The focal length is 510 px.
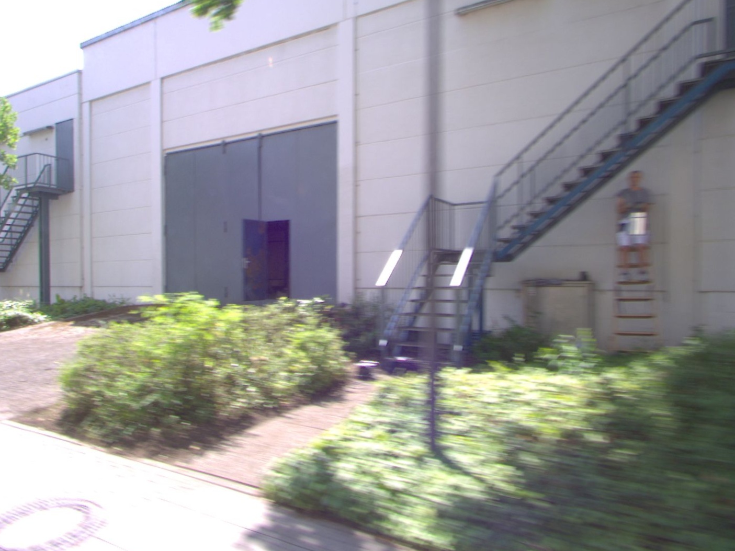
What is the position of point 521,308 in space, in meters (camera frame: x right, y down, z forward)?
(2.84, 0.59, 9.77)

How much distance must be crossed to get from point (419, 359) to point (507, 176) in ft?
12.2

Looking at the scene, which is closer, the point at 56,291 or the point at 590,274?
the point at 590,274

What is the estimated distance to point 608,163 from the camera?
310 inches

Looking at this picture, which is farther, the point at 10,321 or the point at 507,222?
the point at 10,321

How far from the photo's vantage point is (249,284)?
473 inches

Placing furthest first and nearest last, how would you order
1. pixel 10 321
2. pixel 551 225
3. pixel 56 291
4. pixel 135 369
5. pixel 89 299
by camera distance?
pixel 56 291 → pixel 89 299 → pixel 10 321 → pixel 551 225 → pixel 135 369

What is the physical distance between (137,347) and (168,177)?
10.5 meters

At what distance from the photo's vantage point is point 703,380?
3.39 m

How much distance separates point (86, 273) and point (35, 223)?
10.5 ft

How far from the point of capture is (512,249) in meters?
8.51

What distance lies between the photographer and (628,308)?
29.4 feet

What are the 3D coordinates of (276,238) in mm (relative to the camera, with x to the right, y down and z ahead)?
(-2697, -1051, 15032)

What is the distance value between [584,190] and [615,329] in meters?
2.52

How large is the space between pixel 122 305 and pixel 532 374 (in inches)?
452

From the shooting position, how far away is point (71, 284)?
53.1 feet

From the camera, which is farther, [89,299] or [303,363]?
[89,299]

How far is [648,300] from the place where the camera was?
27.1 feet

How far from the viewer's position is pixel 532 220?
9213mm

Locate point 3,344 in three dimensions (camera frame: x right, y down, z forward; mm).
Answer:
(-6854, 1249, 9161)

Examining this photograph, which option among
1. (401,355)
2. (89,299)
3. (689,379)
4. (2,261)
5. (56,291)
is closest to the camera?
(689,379)

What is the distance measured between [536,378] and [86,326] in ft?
29.9

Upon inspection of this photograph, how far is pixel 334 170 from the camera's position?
38.3 ft
